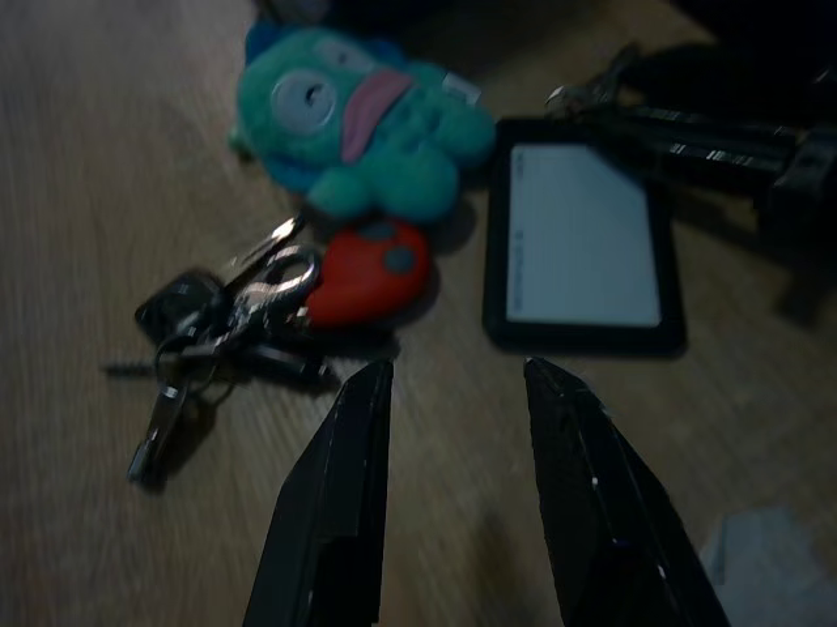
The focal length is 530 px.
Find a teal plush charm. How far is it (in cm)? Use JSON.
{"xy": [364, 129], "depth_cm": 19.5}
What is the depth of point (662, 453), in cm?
16.7
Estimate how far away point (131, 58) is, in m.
0.301
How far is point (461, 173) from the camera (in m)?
0.214
